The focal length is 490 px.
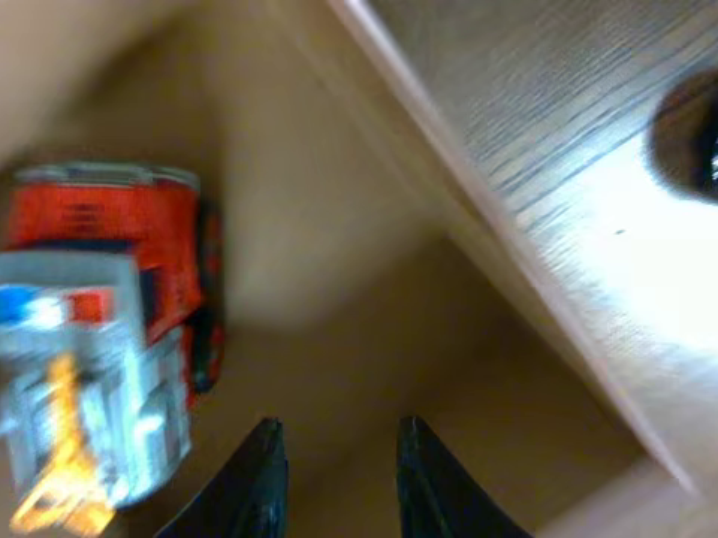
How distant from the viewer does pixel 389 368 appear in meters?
0.216

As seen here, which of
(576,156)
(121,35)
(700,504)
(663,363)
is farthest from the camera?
(700,504)

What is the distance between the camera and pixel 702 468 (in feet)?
0.836

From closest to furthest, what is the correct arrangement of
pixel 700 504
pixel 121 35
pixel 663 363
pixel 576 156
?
pixel 121 35
pixel 576 156
pixel 663 363
pixel 700 504

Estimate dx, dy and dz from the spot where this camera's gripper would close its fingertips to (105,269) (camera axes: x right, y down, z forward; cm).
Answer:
(-6.0, -3.4, 2.5)

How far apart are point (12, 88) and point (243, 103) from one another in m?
0.080

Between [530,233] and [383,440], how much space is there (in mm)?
114

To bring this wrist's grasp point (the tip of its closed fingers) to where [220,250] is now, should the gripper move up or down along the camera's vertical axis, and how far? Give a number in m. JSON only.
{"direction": "up", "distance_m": 0.041}

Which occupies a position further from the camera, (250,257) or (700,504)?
(700,504)

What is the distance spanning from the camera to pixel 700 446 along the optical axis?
250 mm

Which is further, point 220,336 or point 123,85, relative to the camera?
point 220,336

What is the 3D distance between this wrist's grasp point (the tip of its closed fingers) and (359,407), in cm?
12.8

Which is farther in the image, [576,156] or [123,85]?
[576,156]

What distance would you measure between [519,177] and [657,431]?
152mm

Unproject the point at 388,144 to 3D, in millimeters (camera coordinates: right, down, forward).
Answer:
(11, -48, 188)

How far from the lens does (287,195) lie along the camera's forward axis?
18.9 cm

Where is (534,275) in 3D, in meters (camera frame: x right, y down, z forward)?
(0.076, 0.003, 0.212)

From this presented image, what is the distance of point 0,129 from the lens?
0.556 ft

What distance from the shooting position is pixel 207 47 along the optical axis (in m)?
0.171

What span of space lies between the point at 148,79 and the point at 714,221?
0.782 ft

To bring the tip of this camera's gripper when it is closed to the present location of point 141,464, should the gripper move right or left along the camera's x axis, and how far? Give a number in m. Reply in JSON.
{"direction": "left", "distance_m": 0.057}

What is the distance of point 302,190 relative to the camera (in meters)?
0.189

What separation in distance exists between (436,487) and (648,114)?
191mm

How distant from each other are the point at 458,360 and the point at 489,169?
0.085 meters

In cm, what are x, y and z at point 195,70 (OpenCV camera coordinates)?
(-5.9, -7.1, 17.3)

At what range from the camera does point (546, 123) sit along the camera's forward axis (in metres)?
0.193

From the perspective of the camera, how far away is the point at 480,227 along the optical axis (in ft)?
0.663
